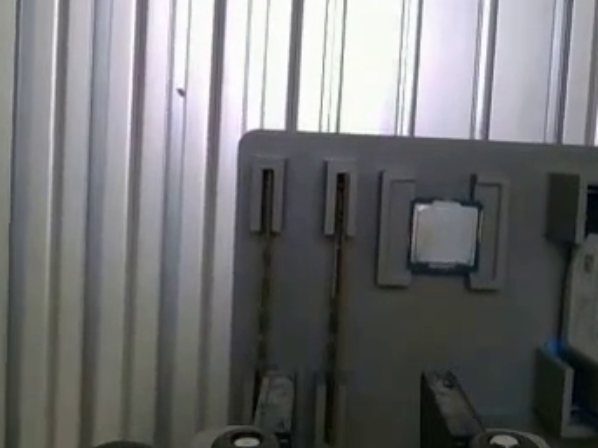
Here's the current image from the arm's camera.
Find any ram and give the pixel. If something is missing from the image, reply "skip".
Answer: (337,298)
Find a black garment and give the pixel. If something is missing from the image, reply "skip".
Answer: skip
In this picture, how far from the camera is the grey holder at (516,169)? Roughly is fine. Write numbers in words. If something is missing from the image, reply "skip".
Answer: thirty-five centimetres
